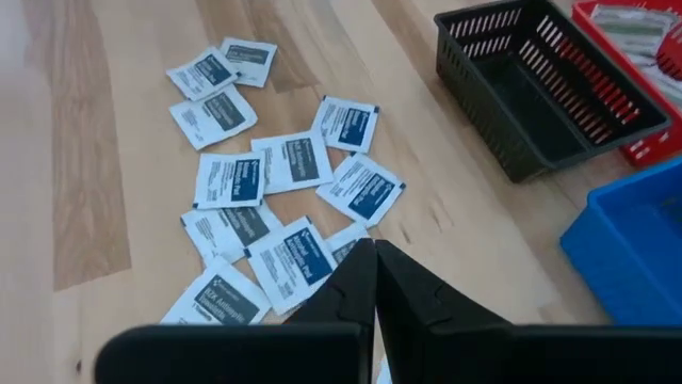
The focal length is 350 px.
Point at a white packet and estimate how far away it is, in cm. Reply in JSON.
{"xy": [296, 159], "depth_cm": 26.8}
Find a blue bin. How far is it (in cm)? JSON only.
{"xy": [621, 241], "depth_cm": 19.2}
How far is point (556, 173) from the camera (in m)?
0.280
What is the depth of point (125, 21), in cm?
32.9
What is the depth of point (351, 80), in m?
0.313
